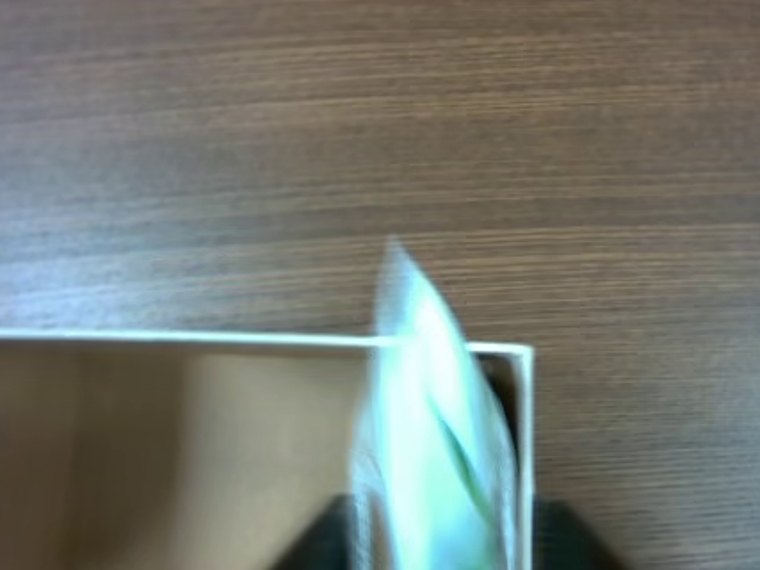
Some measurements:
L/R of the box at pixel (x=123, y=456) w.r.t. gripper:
Left.
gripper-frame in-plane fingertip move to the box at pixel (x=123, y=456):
Left by 14 centimetres, down by 9 centimetres.
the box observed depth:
24 centimetres.
